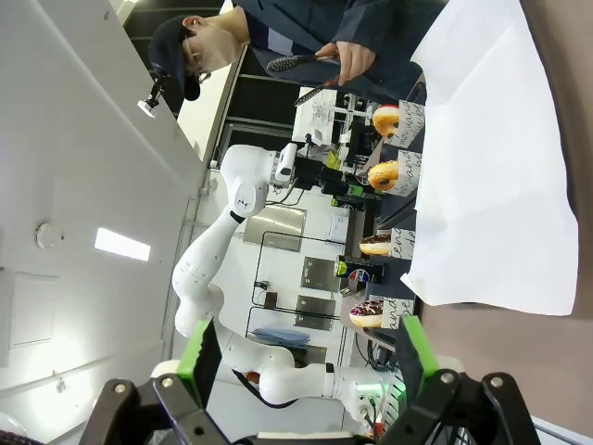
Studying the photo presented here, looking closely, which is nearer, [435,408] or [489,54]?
[435,408]

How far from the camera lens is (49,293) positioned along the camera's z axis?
2.015m

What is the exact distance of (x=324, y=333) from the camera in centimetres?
490.7

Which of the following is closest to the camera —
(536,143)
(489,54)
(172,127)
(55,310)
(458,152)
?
(536,143)

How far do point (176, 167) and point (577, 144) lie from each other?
3.990m

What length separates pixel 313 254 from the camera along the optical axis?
194.38 inches

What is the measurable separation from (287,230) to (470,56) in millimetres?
4533

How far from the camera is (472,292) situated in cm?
32.1

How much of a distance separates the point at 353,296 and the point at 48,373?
2525 millimetres

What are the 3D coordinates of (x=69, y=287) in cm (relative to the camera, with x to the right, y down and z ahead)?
(-184.6, 47.5, 224.8)

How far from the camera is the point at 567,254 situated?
0.637 feet

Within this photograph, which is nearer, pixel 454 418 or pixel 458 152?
pixel 454 418

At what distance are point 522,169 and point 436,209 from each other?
0.173 m

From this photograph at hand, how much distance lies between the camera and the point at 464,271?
358mm

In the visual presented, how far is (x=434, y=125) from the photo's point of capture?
0.481m

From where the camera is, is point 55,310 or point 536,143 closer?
point 536,143

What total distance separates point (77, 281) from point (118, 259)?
58.7 centimetres

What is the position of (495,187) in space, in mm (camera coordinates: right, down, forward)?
(219, -46, 325)

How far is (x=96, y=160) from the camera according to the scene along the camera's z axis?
2.414m

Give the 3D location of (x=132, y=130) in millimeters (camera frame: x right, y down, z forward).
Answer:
(-1555, -935, 2822)

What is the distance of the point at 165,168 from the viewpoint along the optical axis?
355.7cm

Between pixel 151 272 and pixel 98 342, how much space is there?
1097mm

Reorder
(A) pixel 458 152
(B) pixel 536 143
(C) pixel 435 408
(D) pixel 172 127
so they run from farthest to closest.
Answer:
(D) pixel 172 127 > (A) pixel 458 152 > (B) pixel 536 143 > (C) pixel 435 408
